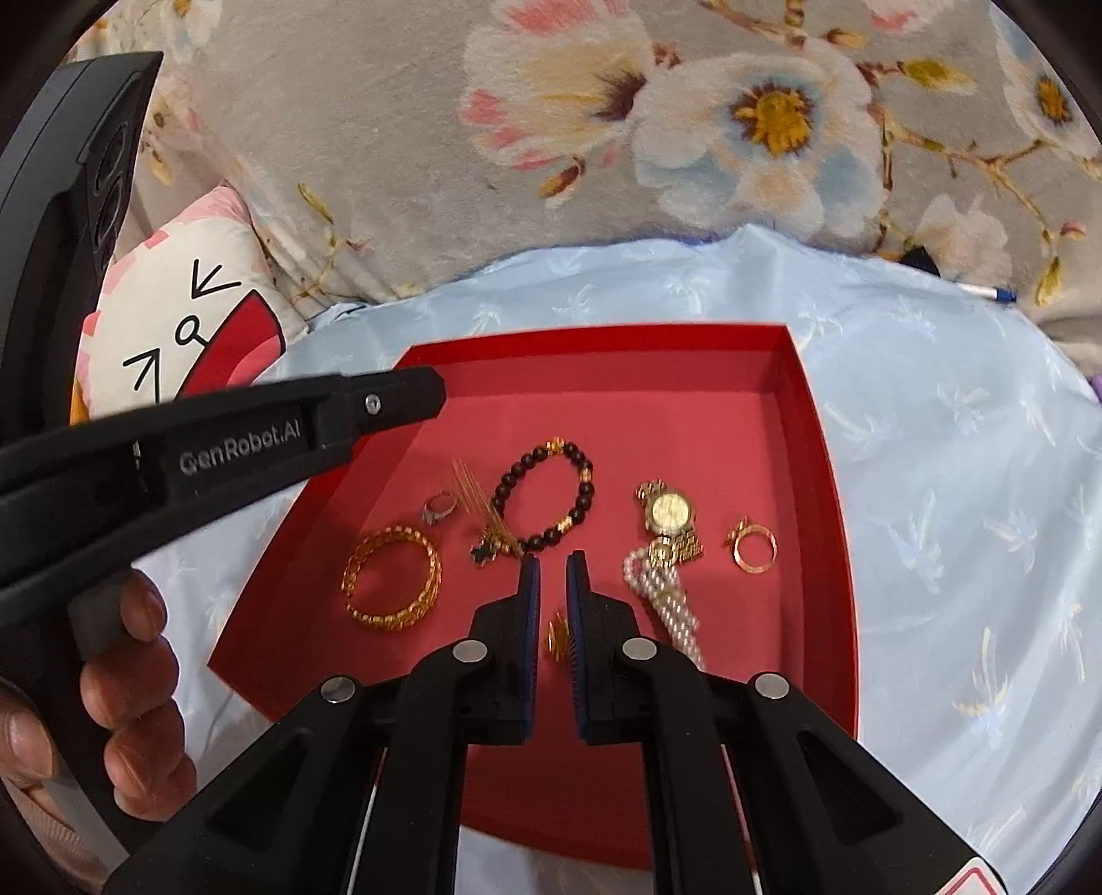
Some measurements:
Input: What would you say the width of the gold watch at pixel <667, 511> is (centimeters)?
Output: Around 2.2 centimeters, I'd say.
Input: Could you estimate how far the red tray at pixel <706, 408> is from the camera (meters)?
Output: That's 0.236 meters.
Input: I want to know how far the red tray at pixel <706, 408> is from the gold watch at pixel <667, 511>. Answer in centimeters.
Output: Straight line: 8.6 centimeters.
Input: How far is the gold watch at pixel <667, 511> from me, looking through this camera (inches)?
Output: About 7.1 inches.
